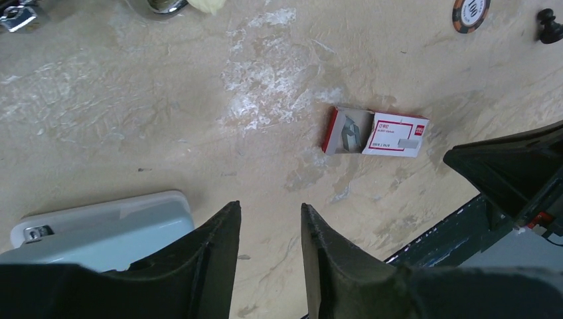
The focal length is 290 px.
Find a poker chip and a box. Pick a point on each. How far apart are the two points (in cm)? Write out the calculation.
Poker chip: at (470, 19), depth ≈ 24.6 cm
Box: at (366, 132), depth ≈ 24.7 cm
Difference across the image ≈ 13.4 cm
Depth difference = 24.7 − 24.6 = 0.1 cm
Total distance = √(difference across the image² + depth difference²) = √(13.4² + 0.1²) = 13.4 cm
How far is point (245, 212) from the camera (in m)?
0.247
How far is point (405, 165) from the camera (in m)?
0.300
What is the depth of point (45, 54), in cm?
15.1
